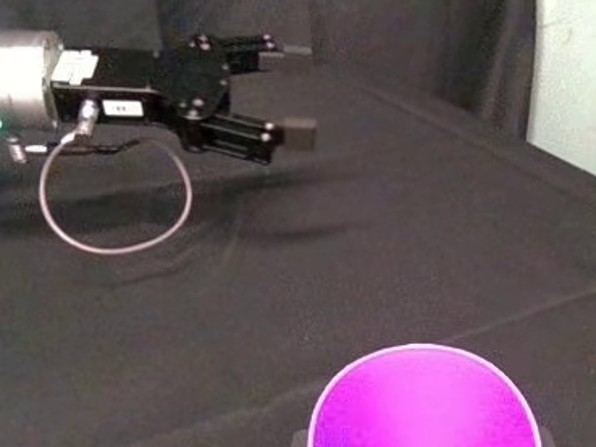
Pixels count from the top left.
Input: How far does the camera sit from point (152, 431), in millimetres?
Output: 290 mm
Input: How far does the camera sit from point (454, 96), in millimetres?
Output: 943 mm
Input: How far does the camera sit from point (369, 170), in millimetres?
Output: 547 mm
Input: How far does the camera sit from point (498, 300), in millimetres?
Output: 362 mm
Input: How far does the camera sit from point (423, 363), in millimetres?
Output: 158 mm
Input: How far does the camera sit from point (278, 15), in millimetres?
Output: 835 mm
